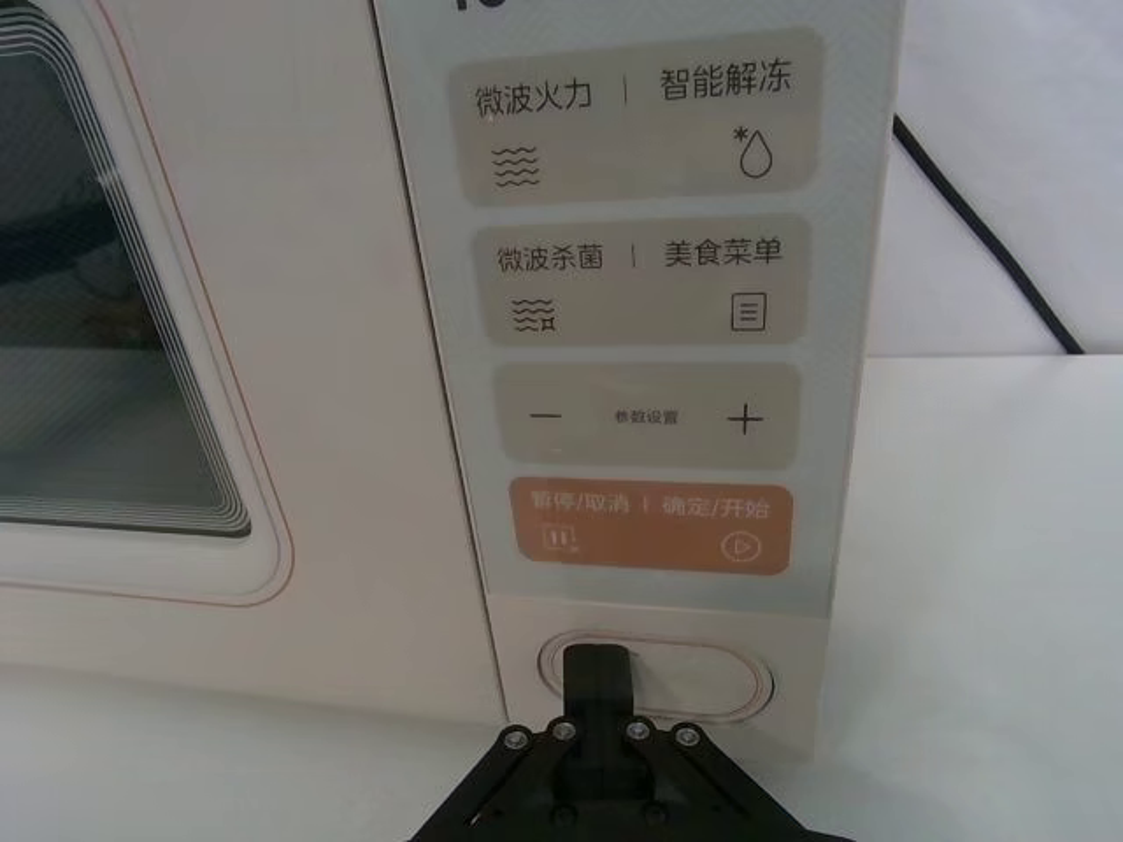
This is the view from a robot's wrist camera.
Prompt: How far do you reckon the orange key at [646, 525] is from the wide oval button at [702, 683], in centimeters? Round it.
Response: 5 cm

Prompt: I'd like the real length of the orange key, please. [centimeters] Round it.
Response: 6 cm

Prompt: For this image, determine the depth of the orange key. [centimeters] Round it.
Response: 14 cm

